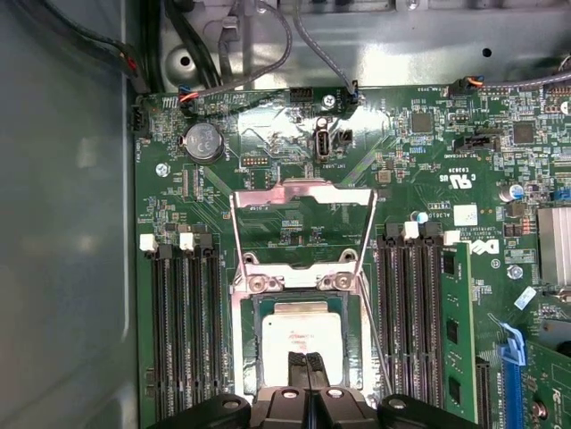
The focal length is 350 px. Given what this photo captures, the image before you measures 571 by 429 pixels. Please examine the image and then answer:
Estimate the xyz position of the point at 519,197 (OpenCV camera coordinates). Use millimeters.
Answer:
(127, -11, 190)

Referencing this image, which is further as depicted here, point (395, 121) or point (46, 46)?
point (395, 121)

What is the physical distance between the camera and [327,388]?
0.115m

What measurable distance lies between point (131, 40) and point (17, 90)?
103 mm

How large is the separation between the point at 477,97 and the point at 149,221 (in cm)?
19.9

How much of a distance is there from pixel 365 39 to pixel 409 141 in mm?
71

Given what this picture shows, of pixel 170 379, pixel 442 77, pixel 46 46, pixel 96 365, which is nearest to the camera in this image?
pixel 46 46

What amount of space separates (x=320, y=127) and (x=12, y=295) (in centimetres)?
15.0

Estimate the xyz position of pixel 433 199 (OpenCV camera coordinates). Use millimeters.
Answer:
(83, -10, 197)

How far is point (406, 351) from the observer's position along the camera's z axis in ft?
0.629

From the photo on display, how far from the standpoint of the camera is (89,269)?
156 mm

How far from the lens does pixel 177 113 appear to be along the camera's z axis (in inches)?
7.85

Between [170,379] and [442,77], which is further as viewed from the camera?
[442,77]

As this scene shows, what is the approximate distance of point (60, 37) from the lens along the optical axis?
0.456 ft

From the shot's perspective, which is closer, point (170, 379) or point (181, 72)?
point (170, 379)

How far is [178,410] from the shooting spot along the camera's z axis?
7.50 inches

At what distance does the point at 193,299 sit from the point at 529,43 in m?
0.252

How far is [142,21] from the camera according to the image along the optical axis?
0.212m

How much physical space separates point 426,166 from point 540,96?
0.078m

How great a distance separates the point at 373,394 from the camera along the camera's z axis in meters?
0.192

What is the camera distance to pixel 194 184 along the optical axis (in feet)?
0.649

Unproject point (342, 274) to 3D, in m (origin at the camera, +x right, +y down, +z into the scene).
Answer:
(0.030, 0.030, 0.191)

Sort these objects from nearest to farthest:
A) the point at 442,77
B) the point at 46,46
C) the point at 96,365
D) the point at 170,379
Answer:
the point at 46,46
the point at 96,365
the point at 170,379
the point at 442,77
